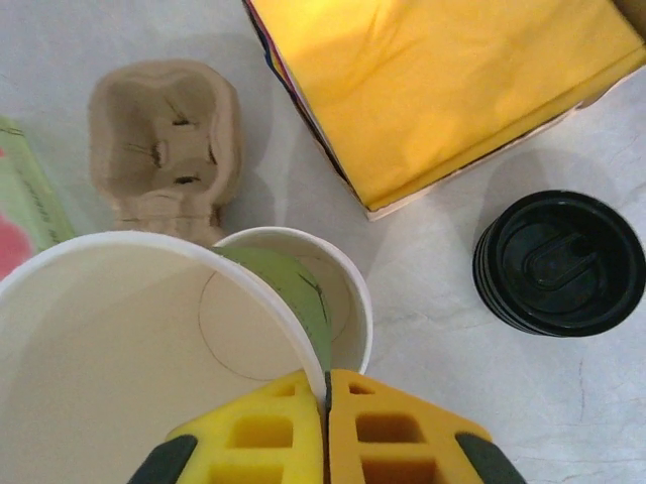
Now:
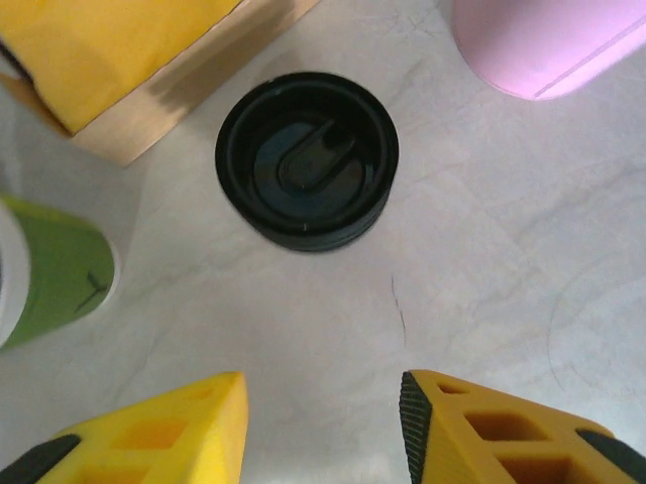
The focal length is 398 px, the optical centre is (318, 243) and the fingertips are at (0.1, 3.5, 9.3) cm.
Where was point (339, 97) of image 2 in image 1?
[599, 221]
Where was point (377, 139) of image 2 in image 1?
[624, 269]
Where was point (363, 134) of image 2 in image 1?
[607, 257]
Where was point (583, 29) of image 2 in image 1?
out of view
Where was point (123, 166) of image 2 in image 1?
[370, 221]
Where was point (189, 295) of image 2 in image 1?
[403, 336]
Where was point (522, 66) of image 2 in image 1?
out of view
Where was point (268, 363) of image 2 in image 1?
[458, 405]
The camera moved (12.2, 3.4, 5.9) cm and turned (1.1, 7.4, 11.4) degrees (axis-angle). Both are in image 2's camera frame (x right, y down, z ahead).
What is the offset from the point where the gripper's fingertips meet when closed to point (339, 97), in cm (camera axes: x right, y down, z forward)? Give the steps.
Match in image 1: (599, 221)
Lens distortion: small
Without the rotation = (599, 221) rotated by (-1.1, -7.4, -11.4) degrees = (520, 184)
Parallax in x = 520 - 339 = 181 px
Pixels from centre = 520 - 318 = 202 px
Depth = (focal length · move right - pixels from centre · move ahead) / parallax = (398 · 12.2 - 202 · 5.9) / 181 = (4855.6 - 1191.8) / 181 = 3663.8 / 181 = 20.2 cm
Right of the camera = (x - centre x) · depth / focal length = (339 - 318) · 20.2 / 398 = 1.1 cm
Down from the camera = (y - centre y) · depth / focal length = (97 - 243) · 20.2 / 398 = -7.4 cm
Offset = (right, down, depth) - fingertips = (1.1, -7.4, 20.2) - (0.1, 3.5, 9.3) = (1.0, -10.9, 10.9) cm
If I closed now, would that point be between the fingertips? no
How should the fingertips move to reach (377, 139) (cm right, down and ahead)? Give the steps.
Match in image 1: (624, 269)
Lens distortion: small
Without the rotation = (624, 269) rotated by (-1.1, -7.4, -11.4) degrees = (549, 223)
Parallax in x = 549 - 377 = 172 px
Pixels from centre = 549 - 318 = 231 px
Depth = (focal length · move right - pixels from centre · move ahead) / parallax = (398 · 12.2 - 231 · 5.9) / 172 = (4855.6 - 1362.9) / 172 = 3492.7 / 172 = 20.3 cm
Right of the camera = (x - centre x) · depth / focal length = (377 - 318) · 20.3 / 398 = 3.0 cm
Down from the camera = (y - centre y) · depth / focal length = (139 - 243) · 20.3 / 398 = -5.3 cm
Offset = (right, down, depth) - fingertips = (3.0, -5.3, 20.3) - (0.1, 3.5, 9.3) = (2.9, -8.8, 11.0) cm
If I closed now, would that point be between the fingertips? no
